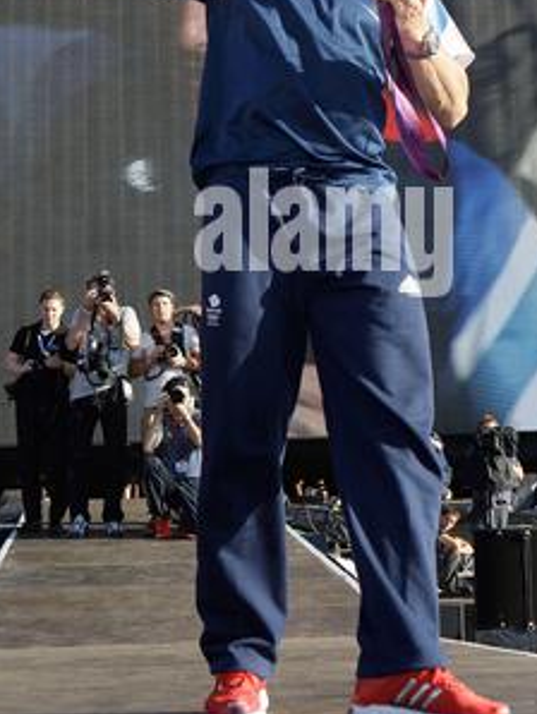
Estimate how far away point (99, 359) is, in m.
7.031
